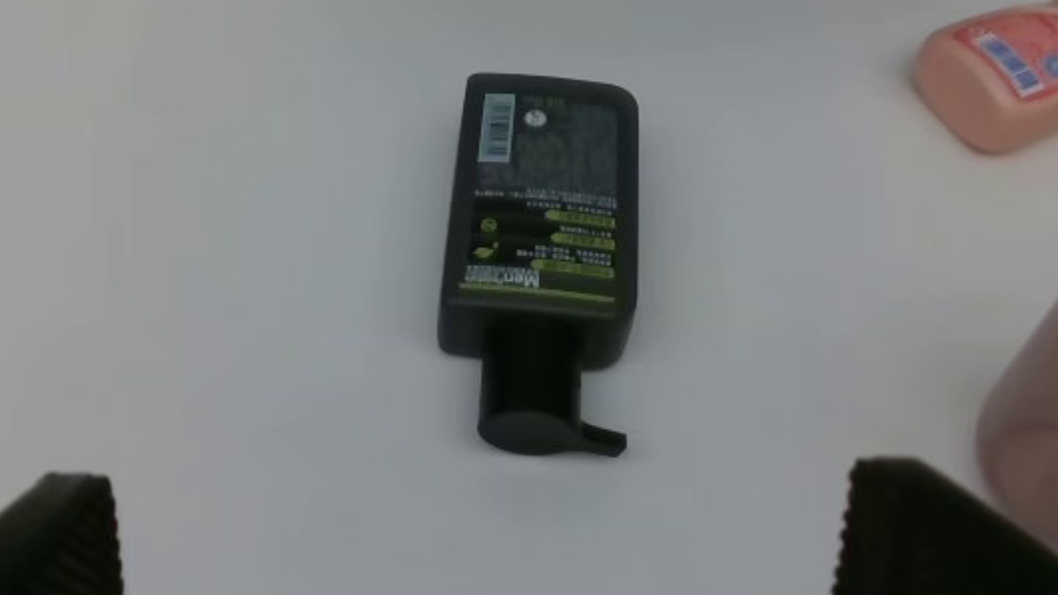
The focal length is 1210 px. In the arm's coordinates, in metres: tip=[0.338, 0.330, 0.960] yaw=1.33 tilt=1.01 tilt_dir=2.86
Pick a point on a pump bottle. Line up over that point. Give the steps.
Pump bottle: pixel (539, 232)
Where the gripper would land: below the picture
Gap right in the picture: about 0.044 m
Gap up in the picture: about 0.176 m
Picture right, in the arm's axes = (cos(yaw), sin(yaw)) = (cos(1.33), sin(1.33)) = (0.238, 0.971)
Picture up, in the arm's axes = (-sin(yaw), cos(yaw)) = (-0.971, 0.238)
Move = gap right * picture right + gap up * picture up = 0.044 * (0.238, 0.971) + 0.176 * (-0.971, 0.238) = (-0.160, 0.085) m
Goal = tip + move = (0.338, 0.330) + (-0.160, 0.085) = (0.178, 0.415) m
Distance to move = sqrt((-0.160)^2 + 0.085^2) = 0.181 m
Lined up already (within 0.02 m)? 0.181 >= 0.02, so no
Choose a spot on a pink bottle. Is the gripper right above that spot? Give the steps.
Pink bottle: pixel (1007, 72)
Where the gripper would land: below the picture
Gap right in the picture: about 0.218 m
Gap up in the picture: about 0.248 m
Picture right, in the arm's axes = (cos(yaw), sin(yaw)) = (cos(1.33), sin(1.33)) = (0.238, 0.971)
Picture up, in the arm's axes = (-sin(yaw), cos(yaw)) = (-0.971, 0.238)
Move = gap right * picture right + gap up * picture up = 0.218 * (0.238, 0.971) + 0.248 * (-0.971, 0.238) = (-0.189, 0.271) m
Goal = tip + move = (0.338, 0.330) + (-0.189, 0.271) = (0.149, 0.601) m
Distance to move = sqrt((-0.189)^2 + 0.271^2) = 0.330 m
Lined up (within 0.02 m)? 0.330 >= 0.02, so no
